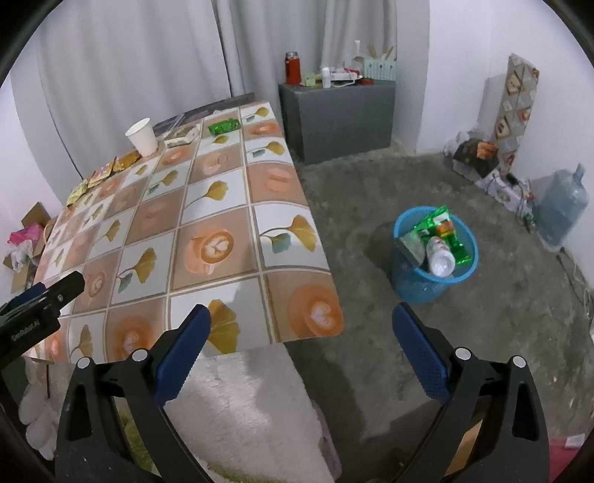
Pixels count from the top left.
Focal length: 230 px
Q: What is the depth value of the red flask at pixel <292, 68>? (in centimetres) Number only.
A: 91.6
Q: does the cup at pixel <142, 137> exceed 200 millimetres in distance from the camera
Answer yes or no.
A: Yes.
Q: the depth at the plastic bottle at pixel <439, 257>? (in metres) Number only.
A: 0.472
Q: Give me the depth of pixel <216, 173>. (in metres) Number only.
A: 0.337
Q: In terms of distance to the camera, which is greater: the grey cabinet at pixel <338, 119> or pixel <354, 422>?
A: grey cabinet at pixel <338, 119>
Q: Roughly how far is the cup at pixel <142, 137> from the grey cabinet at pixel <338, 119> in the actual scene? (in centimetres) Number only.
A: 87.8
